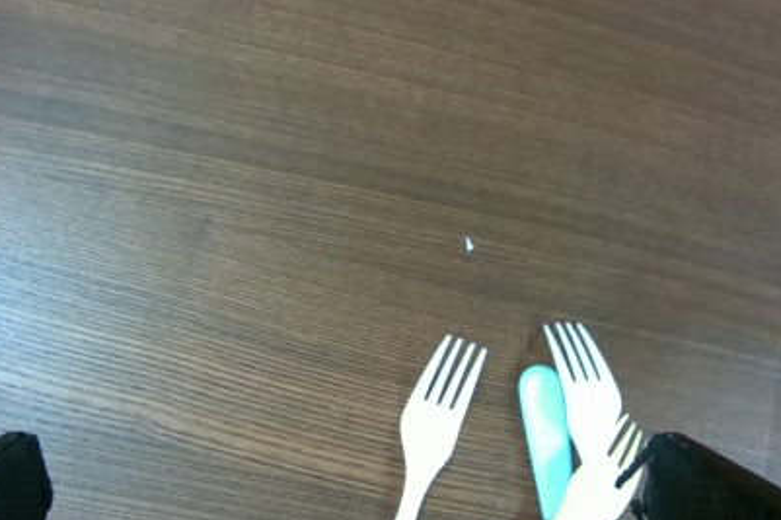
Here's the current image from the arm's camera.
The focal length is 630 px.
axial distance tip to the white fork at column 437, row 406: 16 centimetres
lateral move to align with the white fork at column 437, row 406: Right 4 centimetres
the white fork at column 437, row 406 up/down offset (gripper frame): Down 12 centimetres
